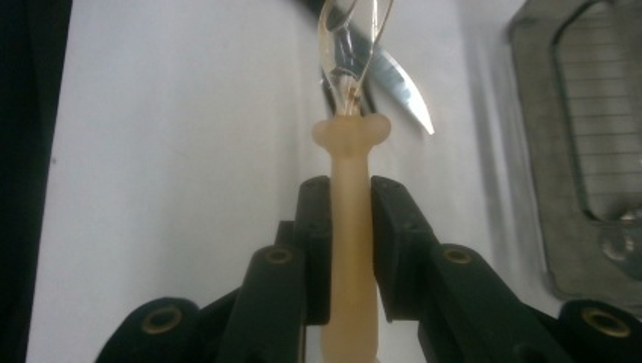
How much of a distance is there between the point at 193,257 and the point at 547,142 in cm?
17.4

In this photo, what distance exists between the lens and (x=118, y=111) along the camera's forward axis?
174 mm

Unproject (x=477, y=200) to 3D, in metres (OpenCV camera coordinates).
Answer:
(0.078, 0.009, 0.163)

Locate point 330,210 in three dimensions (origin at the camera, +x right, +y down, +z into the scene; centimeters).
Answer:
(0.3, 0.7, 8.2)

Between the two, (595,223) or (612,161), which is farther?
(612,161)

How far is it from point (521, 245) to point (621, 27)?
0.13 metres

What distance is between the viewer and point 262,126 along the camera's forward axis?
0.563 feet

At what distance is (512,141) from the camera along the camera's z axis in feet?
0.55

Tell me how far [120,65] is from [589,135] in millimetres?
251

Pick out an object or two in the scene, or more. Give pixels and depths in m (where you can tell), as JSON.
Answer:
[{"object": "shiny bowl", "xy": [344, 46]}, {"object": "pale handle", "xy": [349, 250], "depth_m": 0.087}]

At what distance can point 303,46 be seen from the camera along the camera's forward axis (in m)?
0.18

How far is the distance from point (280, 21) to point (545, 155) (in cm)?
15.2

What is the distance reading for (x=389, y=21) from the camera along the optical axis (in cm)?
18.3

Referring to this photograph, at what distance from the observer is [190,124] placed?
17.2cm

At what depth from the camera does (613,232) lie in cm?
11.7

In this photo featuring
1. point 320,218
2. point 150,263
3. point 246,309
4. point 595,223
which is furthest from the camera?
point 150,263

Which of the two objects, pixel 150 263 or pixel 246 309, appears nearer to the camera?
pixel 246 309

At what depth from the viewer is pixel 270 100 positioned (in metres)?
0.17
